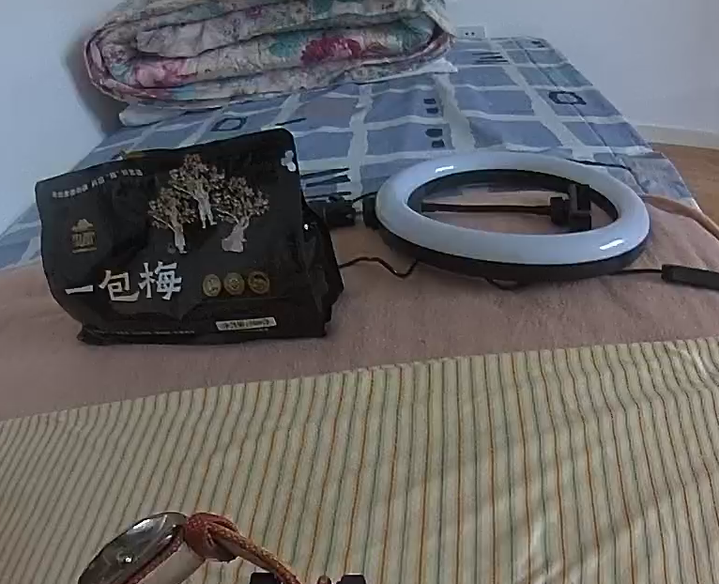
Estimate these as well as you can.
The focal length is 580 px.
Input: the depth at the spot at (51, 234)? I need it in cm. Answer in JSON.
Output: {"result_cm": 43.6}
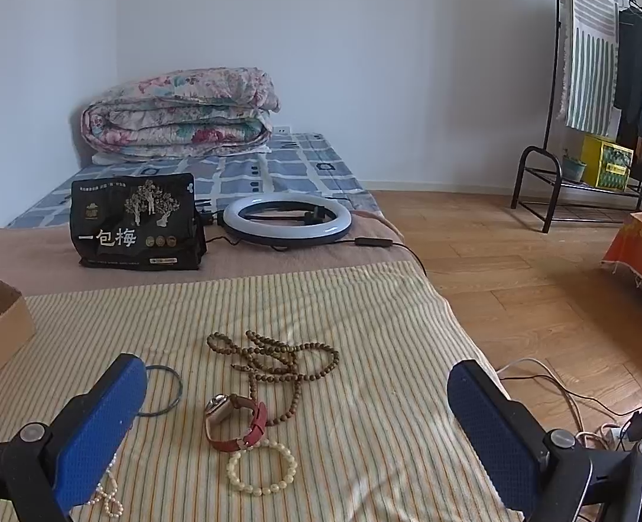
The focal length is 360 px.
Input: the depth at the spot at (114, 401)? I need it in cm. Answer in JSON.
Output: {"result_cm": 8.4}
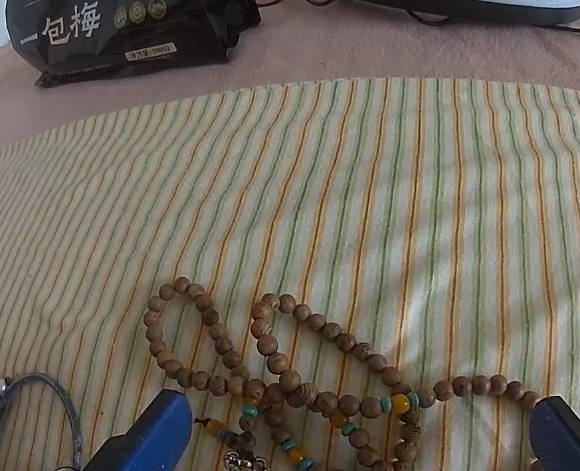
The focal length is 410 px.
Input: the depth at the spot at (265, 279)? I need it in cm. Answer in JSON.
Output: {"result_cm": 15.6}
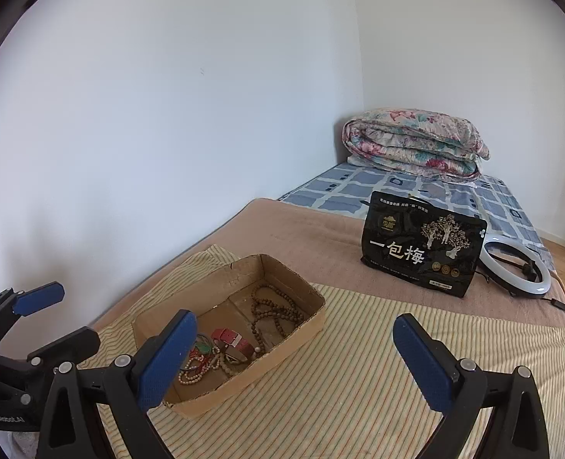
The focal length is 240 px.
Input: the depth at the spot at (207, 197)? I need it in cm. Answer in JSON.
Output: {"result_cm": 60.5}
